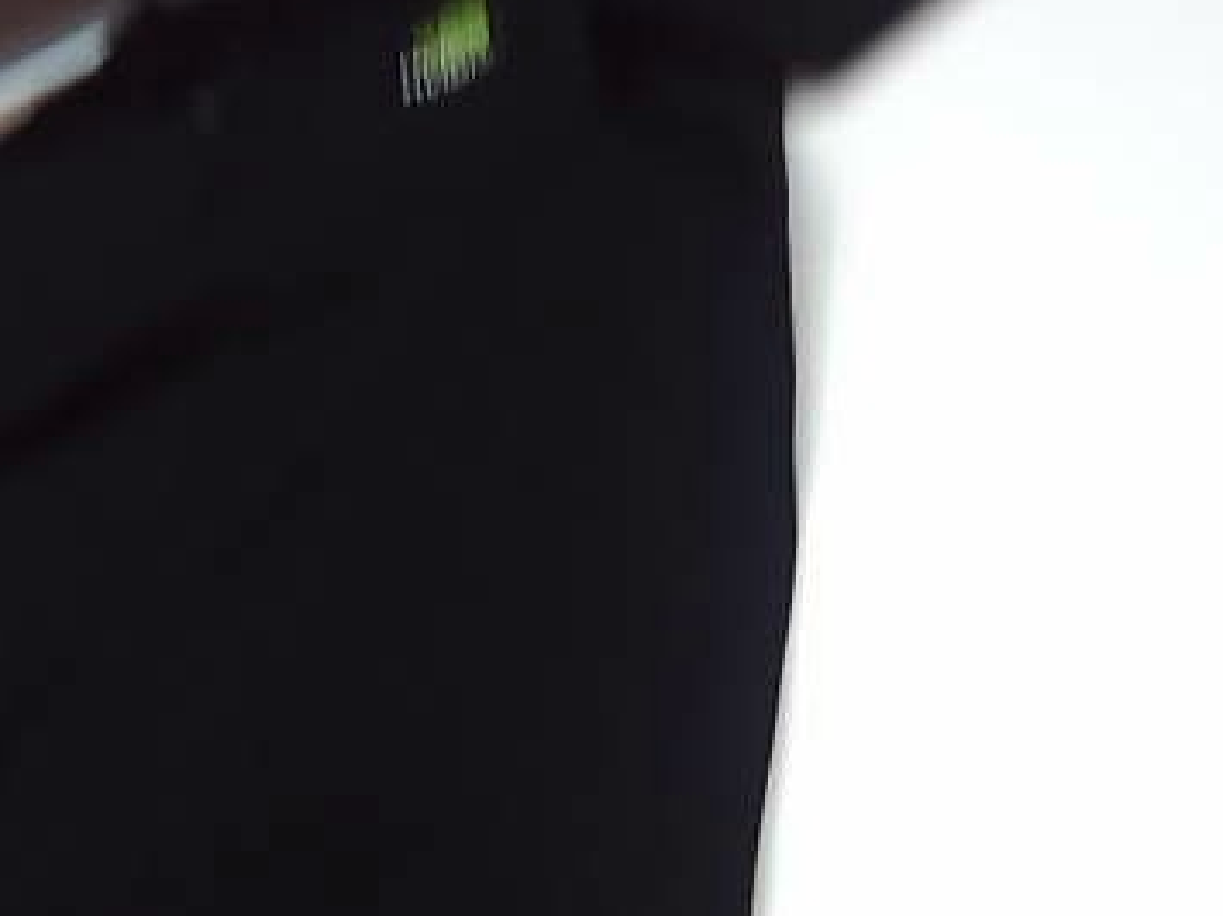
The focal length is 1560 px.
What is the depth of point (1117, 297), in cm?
28.3
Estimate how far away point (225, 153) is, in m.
0.547
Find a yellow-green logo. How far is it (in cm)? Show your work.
Location: (456, 46)
Endpoints: (401, 68), (490, 30)
Apparent span = sqrt((490 - 401)**2 + (68 - 30)**2) = 97 px
True span ~ 3.2 cm
Depth = focal length * true span / apparent span = 1560 * 3.2 / 97 = 51.5 cm
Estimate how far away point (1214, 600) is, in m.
0.225
